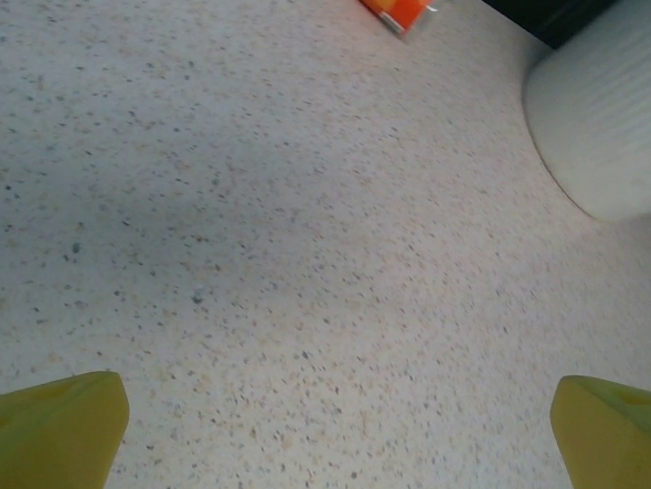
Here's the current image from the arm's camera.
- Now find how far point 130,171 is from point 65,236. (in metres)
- 0.049 metres
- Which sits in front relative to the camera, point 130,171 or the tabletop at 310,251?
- point 130,171
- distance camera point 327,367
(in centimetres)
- 26.2 centimetres
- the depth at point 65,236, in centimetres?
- 21.2 centimetres
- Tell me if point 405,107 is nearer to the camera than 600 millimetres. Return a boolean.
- true
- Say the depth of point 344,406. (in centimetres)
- 26.0 centimetres
